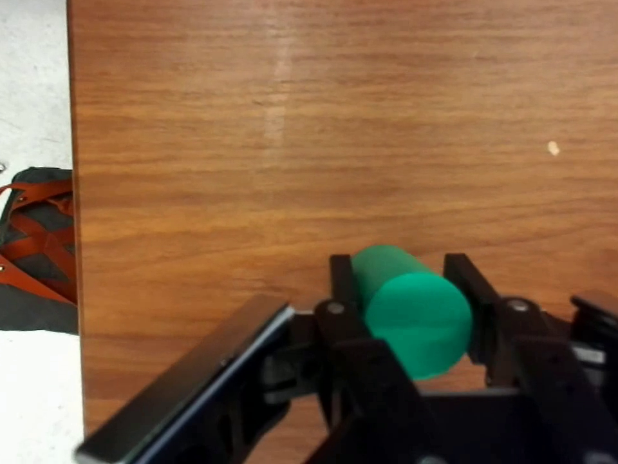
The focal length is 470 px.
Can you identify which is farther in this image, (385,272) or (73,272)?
(73,272)

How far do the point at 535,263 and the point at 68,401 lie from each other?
42.23 inches

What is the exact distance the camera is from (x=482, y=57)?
19.0 centimetres

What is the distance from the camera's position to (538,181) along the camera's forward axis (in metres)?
0.19

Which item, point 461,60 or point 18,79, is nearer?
point 461,60

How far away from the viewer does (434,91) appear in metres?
0.19

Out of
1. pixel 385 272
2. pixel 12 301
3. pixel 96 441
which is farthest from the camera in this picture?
pixel 12 301

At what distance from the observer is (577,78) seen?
19.0 cm

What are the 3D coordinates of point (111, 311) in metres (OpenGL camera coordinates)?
(-0.084, -0.034, -0.205)

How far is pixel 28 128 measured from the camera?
0.99 m

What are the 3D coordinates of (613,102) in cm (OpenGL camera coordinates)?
(12.6, 5.4, -19.0)

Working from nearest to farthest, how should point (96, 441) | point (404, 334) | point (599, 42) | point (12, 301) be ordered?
point (96, 441) → point (404, 334) → point (599, 42) → point (12, 301)

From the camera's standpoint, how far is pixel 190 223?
0.657 feet

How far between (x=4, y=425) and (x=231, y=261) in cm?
109.6

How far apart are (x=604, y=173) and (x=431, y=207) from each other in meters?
0.07

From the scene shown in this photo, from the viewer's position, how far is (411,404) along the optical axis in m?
0.08

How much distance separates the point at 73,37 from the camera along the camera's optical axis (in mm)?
195

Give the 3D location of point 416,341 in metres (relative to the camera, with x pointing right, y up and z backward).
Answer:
(0.023, -0.024, -0.102)

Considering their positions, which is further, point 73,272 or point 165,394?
point 73,272

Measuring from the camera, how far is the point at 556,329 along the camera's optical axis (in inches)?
4.50

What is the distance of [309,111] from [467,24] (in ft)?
0.24

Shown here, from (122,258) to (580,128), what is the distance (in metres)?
0.20

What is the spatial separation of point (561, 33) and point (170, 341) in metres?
0.21
